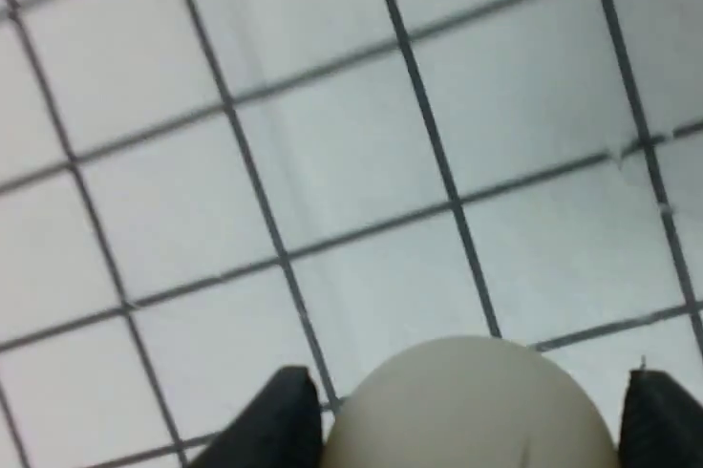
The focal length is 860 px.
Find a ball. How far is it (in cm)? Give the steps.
Location: (473, 460)
Edges: (327, 445), (613, 445)
Size in the image = 613 - 327 = 286 px
Physical size ≈ 3.5 cm
Depth = focal length * physical size / size in the image = 860 * 3.5 / 286 = 10.5 cm
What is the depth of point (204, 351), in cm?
21.0
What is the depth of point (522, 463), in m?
0.098
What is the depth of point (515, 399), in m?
0.103
